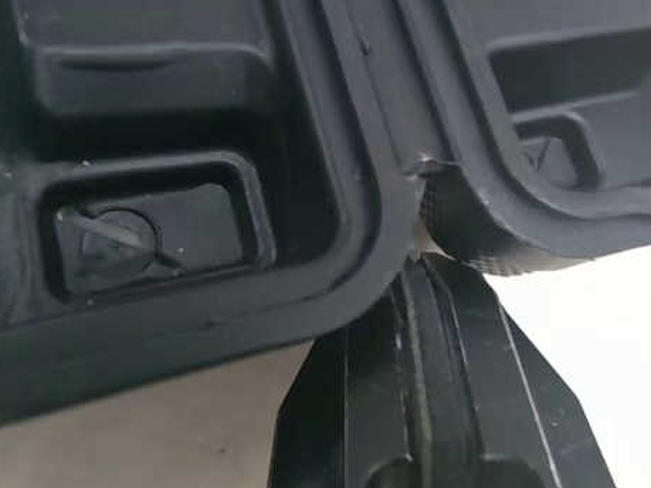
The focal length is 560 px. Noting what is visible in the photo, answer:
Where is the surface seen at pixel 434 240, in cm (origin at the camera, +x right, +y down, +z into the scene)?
(1.6, -0.1, 7.9)

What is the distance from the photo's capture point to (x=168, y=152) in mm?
73

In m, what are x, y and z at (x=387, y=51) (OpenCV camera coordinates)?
(0.007, -0.023, 0.065)

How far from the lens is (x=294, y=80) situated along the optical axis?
6.3cm

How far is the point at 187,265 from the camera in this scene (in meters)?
0.074

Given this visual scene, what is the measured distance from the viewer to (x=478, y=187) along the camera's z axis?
6.1 cm

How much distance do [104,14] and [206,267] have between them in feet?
0.105

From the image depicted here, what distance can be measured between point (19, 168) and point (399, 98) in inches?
1.79

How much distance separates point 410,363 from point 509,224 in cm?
1.9

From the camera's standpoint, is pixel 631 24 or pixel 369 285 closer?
pixel 369 285

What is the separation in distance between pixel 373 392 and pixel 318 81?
3.5 centimetres

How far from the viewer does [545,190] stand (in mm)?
61

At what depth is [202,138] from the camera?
7.2 cm

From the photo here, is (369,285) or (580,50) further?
(580,50)

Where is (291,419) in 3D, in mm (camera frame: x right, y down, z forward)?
(-4, 20, 65)

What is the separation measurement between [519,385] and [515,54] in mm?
44

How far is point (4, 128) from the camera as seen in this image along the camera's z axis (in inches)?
2.61

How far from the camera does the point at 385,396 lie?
6.2 centimetres

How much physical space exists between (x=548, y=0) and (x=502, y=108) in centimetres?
2.5

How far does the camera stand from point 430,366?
2.49 inches
